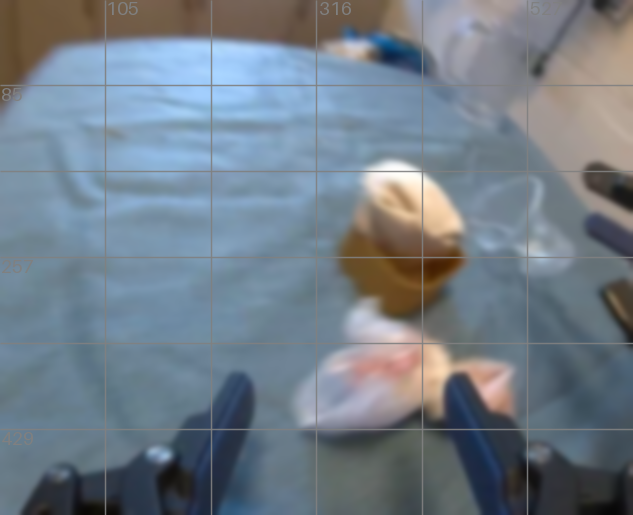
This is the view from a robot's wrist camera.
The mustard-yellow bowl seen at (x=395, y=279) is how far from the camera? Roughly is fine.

197 mm

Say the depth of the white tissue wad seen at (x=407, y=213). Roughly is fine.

183 mm

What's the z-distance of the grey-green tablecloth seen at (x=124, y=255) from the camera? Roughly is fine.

190 mm

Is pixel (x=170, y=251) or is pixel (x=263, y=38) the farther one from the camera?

pixel (x=263, y=38)

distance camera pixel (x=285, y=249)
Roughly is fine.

224 mm

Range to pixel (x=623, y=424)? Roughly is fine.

194 mm

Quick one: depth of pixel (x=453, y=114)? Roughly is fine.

457 mm

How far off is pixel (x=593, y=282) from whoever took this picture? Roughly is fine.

303 mm

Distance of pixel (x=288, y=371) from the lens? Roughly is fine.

174 mm

